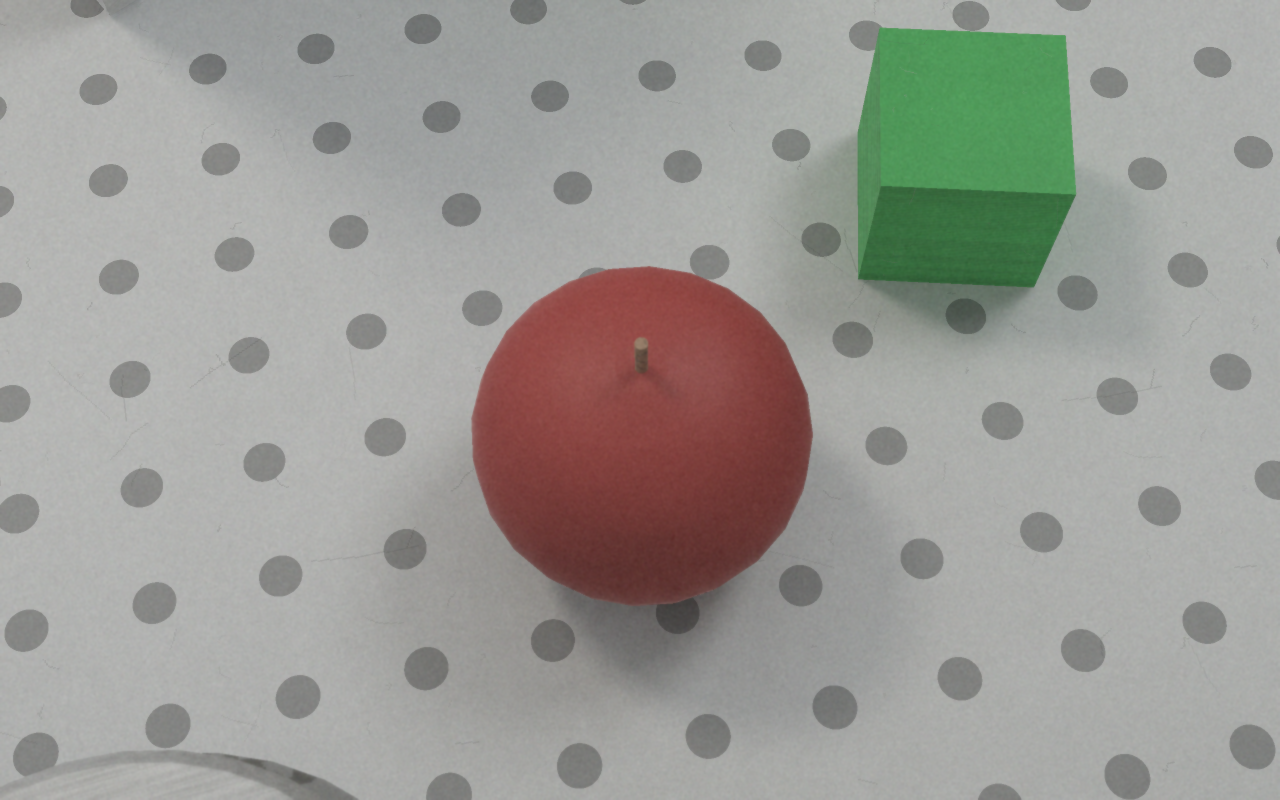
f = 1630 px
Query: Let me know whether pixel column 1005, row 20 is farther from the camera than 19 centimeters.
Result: yes
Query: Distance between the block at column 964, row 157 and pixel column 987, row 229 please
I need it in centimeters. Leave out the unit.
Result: 2.0
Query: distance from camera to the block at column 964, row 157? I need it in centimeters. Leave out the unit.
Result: 35.3
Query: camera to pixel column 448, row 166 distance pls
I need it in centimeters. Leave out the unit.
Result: 40.2
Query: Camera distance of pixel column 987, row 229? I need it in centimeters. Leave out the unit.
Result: 36.4
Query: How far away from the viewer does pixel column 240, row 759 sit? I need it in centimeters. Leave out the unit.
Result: 22.3
